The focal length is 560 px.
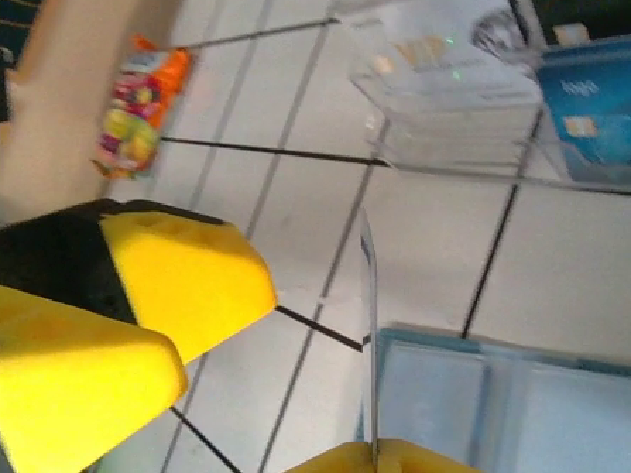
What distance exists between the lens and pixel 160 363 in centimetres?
12.0

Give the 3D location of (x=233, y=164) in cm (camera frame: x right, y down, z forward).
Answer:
(-6.4, -5.6, 44.9)

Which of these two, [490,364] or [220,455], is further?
[220,455]

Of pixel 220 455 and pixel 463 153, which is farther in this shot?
pixel 220 455

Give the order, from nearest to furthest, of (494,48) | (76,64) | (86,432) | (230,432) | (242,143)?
(86,432), (494,48), (230,432), (242,143), (76,64)

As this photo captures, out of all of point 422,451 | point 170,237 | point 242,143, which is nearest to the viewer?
point 422,451

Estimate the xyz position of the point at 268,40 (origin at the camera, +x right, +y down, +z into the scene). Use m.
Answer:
(-0.037, -0.159, 0.467)

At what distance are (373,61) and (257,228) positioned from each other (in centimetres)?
16.4

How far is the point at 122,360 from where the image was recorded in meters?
0.117

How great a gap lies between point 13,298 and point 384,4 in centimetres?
18.0

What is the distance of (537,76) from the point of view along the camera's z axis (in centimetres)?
19.8

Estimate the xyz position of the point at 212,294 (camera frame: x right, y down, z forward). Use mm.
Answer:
(-32, 18, 175)

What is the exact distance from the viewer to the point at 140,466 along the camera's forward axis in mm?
416

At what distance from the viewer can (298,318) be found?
0.332m

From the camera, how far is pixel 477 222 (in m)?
0.256

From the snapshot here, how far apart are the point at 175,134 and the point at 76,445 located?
46.3cm

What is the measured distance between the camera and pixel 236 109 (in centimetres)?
47.3

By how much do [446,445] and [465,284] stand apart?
0.235 ft

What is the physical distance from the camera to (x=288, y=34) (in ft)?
1.463

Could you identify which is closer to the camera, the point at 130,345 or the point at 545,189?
the point at 130,345

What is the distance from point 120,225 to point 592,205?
0.577 ft

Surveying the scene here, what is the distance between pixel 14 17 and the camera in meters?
0.640

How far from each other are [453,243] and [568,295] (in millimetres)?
64
